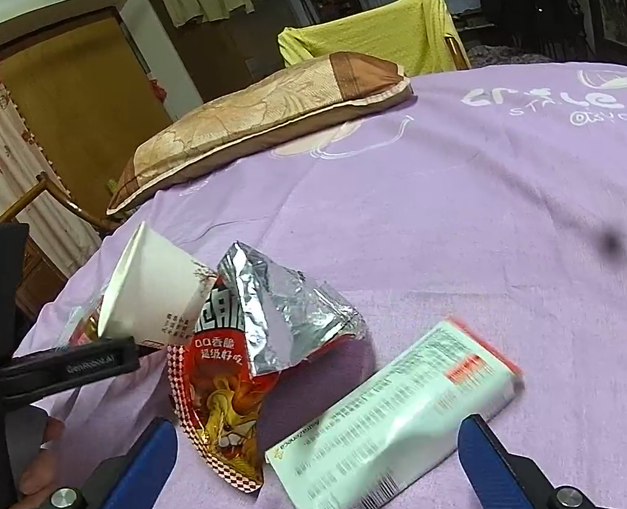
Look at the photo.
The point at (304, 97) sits 573 mm from the camera.
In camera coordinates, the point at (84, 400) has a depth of 254 mm.
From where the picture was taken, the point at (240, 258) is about 150 mm away.
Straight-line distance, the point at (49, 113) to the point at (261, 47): 1463 mm.
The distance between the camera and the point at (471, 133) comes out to 362 mm.
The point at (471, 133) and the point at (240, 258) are 320 mm apart.
